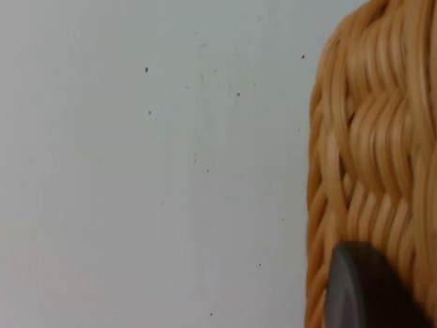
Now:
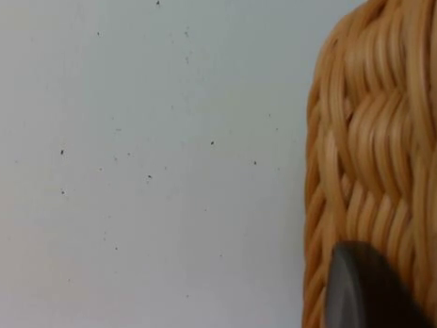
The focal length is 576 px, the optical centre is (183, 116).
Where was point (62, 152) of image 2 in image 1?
[147, 70]
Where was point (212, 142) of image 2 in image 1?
[303, 56]
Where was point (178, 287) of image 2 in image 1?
[274, 209]
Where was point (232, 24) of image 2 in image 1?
out of view
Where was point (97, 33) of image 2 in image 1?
out of view
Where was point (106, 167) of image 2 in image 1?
[193, 85]
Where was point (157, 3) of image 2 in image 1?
out of view
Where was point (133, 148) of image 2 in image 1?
[220, 64]
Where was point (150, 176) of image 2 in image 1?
[239, 94]
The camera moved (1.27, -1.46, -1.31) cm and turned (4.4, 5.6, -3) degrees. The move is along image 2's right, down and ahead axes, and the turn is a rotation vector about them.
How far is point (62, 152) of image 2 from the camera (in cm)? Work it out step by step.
In image 1: (147, 70)
Lens distortion: small
With the camera's turn undone = (147, 70) rotated by (-4.4, -5.6, 3) degrees = (91, 111)
Shift in y = 111 - 152 = -41 px
Pixels from centre = 111 - 116 = -5 px
Depth = (focal length * move down - pixels from centre * move ahead) / shift = (576 * (-1.46) - (-5) * (-1.31)) / (-41) = (-840.96 - 6.55) / (-41) = -847.51 / (-41) = 20.7 cm
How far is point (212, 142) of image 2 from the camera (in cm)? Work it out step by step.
In image 1: (303, 56)
Lens distortion: small
With the camera's turn undone = (303, 56) rotated by (-4.4, -5.6, 3) degrees = (247, 106)
Shift in y = 106 - 142 = -36 px
Pixels from centre = 106 - 116 = -10 px
Depth = (focal length * move down - pixels from centre * move ahead) / shift = (576 * (-1.46) - (-10) * (-1.31)) / (-36) = (-840.96 - 13.1) / (-36) = -854.06 / (-36) = 23.7 cm
